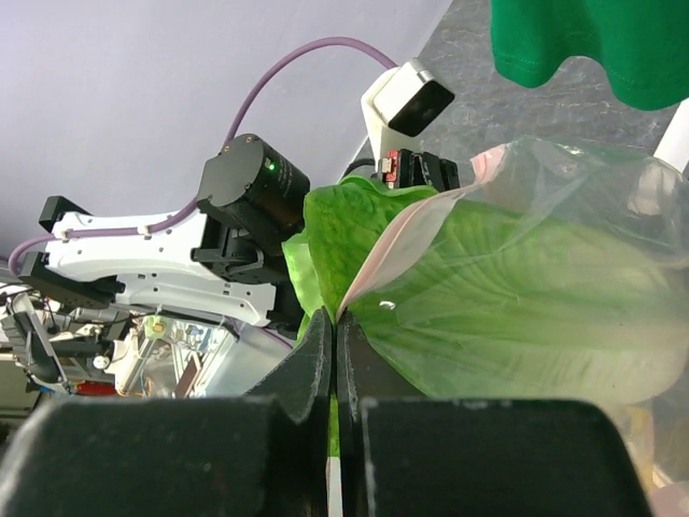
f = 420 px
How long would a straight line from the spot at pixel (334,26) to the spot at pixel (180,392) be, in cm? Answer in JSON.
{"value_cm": 93.3}
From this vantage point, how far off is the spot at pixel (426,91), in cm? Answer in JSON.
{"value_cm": 27.1}
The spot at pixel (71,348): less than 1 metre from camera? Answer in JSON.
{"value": false}
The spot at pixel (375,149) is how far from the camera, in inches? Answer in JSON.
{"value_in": 11.2}
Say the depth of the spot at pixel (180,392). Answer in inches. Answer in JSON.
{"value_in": 43.1}
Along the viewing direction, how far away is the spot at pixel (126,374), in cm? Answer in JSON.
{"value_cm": 137.0}
